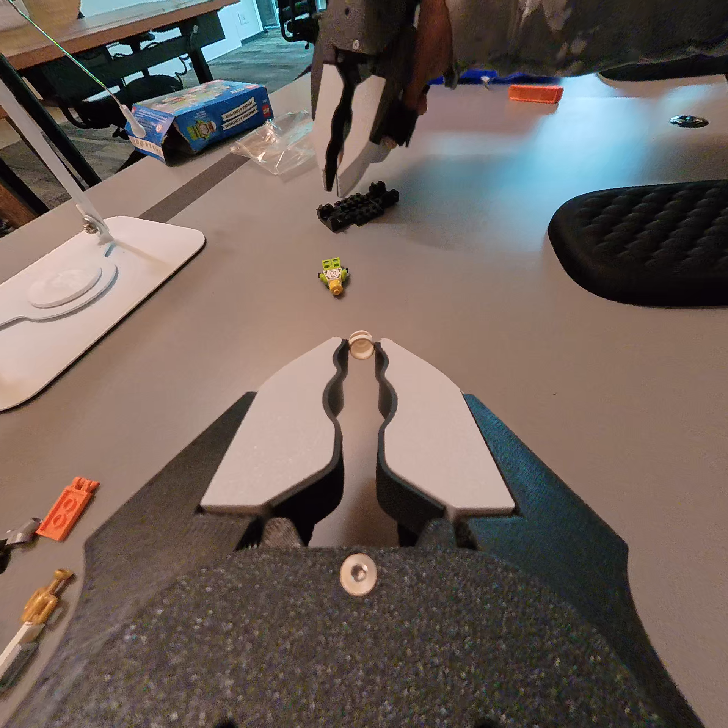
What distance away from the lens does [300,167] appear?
0.398 meters

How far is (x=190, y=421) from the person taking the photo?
197 mm

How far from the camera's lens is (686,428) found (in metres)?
0.162

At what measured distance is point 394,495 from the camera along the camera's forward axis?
7.1 centimetres

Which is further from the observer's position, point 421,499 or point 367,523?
point 367,523

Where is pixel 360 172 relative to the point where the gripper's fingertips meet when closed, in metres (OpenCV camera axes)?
(-0.002, -0.166, 0.135)

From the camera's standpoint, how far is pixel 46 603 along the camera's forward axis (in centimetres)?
14.3

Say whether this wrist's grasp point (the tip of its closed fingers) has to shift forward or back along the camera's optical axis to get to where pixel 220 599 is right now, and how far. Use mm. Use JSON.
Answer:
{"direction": "back", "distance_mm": 98}

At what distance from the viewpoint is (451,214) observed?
0.300 metres

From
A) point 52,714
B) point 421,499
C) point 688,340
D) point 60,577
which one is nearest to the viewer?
point 52,714

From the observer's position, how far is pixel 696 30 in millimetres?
238

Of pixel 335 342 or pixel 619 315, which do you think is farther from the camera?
pixel 619 315

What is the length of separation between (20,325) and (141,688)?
360 millimetres

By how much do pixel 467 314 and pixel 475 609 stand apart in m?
0.202

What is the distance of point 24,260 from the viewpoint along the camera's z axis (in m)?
0.335

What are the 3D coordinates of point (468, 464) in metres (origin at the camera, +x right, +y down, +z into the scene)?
(0.025, 0.024, 0.072)

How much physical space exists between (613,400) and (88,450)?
0.319 metres

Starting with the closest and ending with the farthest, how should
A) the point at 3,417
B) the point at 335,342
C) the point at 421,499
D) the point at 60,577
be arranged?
1. the point at 421,499
2. the point at 335,342
3. the point at 60,577
4. the point at 3,417

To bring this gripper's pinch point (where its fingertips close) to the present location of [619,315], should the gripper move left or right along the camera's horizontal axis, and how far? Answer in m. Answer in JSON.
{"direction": "right", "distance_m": 0.176}

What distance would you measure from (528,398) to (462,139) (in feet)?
1.233

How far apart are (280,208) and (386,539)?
0.341m

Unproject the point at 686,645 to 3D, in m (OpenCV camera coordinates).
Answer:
(0.123, 0.108, 0.117)

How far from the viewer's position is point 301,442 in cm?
7.7

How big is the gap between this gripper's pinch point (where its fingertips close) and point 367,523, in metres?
0.090

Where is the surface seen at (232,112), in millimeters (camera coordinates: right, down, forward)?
(-200, -382, 464)

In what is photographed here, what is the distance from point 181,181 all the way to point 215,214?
0.124 m
